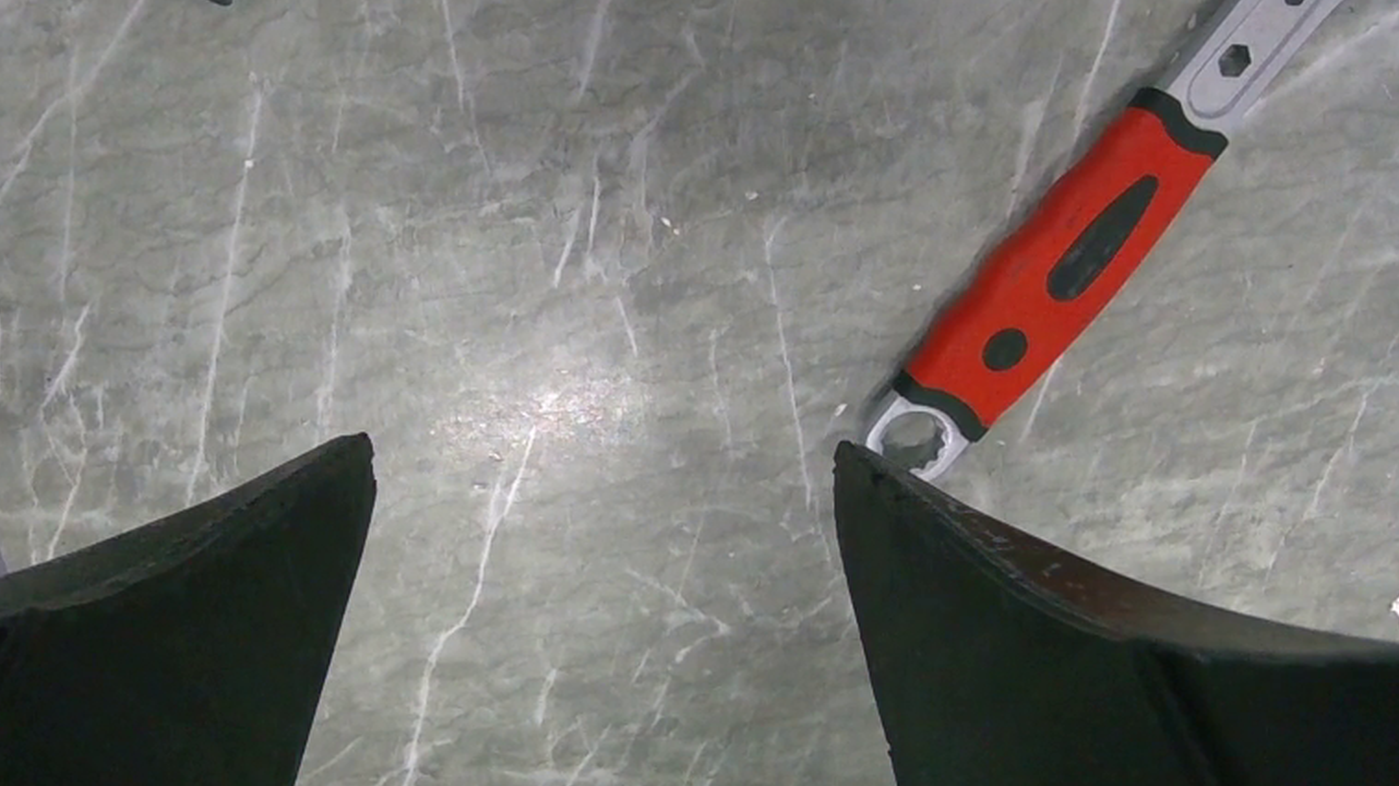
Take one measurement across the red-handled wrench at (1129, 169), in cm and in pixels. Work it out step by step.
Real span ≈ 3.1 cm
Endpoints: (1098, 142), (1178, 211)
Apparent span = √((1178 - 1098)² + (211 - 142)²) = 106 px
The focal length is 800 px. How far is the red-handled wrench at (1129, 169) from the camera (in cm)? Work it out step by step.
Depth = focal length × real span / apparent span = 800 × 3.1 / 106 = 23.4 cm
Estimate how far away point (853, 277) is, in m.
0.247
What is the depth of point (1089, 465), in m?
0.266
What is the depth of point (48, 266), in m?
0.252
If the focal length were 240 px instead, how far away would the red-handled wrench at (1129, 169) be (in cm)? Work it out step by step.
Depth = focal length × real span / apparent span = 240 × 3.1 / 106 = 7.0 cm
